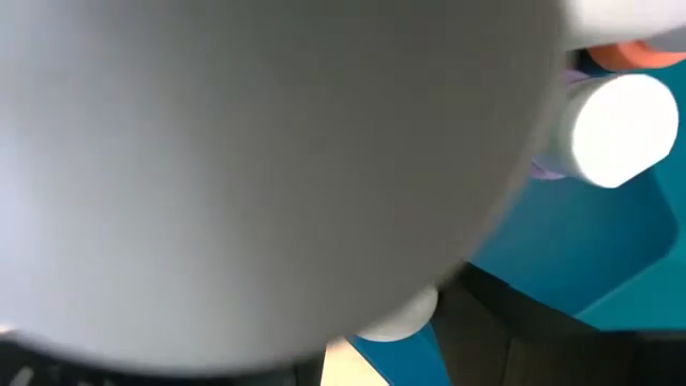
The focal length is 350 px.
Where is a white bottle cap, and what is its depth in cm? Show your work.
Pixel: (624, 129)
Endpoints: (588, 183), (643, 74)
Span in pixels = sqrt((643 - 588)^2 + (183 - 74)^2) = 122 px
Actual span ≈ 2.7 cm
Depth = focal length * actual span / span in pixels = 350 * 2.7 / 122 = 7.7 cm
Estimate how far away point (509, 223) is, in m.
0.198
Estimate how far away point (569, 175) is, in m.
0.091
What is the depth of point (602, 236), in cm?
20.6
